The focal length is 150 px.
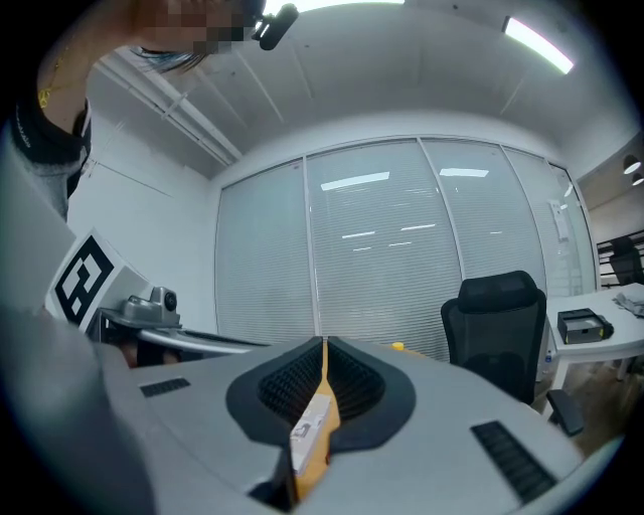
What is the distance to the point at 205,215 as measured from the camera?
150.6cm

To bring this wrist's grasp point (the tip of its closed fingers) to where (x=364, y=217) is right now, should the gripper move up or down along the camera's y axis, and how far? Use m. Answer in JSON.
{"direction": "up", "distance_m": 0.381}

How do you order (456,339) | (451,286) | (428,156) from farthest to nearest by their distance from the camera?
(428,156) > (451,286) > (456,339)

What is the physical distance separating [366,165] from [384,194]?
320mm

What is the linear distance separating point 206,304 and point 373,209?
1.810 m

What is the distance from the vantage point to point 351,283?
3.441ft

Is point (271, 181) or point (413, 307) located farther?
point (271, 181)

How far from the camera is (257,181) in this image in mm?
1380

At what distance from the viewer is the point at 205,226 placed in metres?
1.475

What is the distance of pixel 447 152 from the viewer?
962mm

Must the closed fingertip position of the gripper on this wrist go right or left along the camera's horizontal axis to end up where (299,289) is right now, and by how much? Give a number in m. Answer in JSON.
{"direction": "left", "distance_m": 0.176}

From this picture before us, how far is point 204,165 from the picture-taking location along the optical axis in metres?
1.505

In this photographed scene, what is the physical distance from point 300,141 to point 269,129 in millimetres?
605

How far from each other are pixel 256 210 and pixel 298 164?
59.4 cm

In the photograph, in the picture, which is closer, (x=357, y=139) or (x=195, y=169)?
(x=357, y=139)

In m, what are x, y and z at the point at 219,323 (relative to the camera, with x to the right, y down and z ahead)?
(-1.035, 0.615, 1.289)

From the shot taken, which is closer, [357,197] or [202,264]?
[357,197]

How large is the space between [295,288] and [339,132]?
151.9 centimetres

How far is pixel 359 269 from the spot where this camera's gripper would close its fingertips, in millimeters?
976

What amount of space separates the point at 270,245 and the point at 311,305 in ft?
1.976

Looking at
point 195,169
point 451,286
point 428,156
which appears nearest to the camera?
point 451,286

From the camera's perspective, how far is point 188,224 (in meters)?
1.290

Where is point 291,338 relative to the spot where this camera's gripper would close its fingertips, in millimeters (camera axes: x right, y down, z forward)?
(-243, 543, 991)

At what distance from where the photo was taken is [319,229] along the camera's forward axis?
3.789ft

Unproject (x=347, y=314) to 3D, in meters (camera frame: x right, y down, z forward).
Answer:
(0.170, 0.367, 1.026)

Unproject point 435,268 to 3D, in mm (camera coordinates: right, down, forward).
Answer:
(773, 42, 913)

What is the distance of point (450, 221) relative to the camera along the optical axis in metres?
0.913
